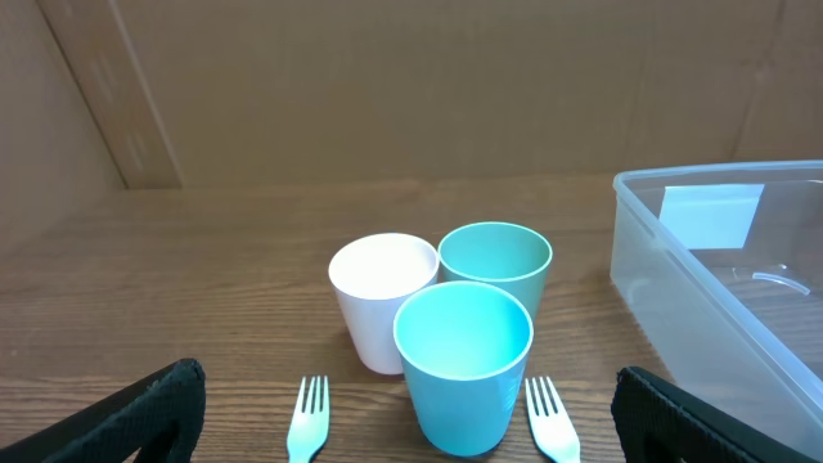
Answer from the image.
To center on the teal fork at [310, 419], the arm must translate left.
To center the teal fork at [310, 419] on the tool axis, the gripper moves 7 cm to the left and 16 cm down.
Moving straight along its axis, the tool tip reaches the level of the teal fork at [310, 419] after 12 cm.
